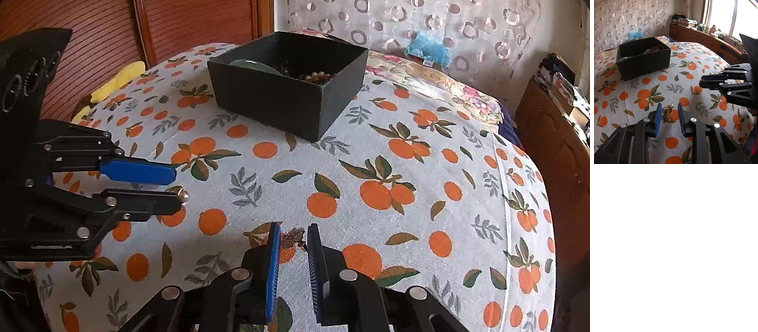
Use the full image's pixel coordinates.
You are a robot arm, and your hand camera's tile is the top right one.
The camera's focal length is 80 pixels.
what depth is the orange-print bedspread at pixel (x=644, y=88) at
The orange-print bedspread at pixel (x=644, y=88) sits about 15.5 centimeters away.
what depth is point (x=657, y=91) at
Point (x=657, y=91) sits about 15.4 centimeters away.
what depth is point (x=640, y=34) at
Point (x=640, y=34) sits about 147.7 centimeters away.
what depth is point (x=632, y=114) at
Point (x=632, y=114) sits about 11.3 centimeters away.
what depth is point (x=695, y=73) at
Point (x=695, y=73) sits about 21.5 centimeters away.
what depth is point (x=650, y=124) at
Point (x=650, y=124) sits about 7.0 centimeters away.
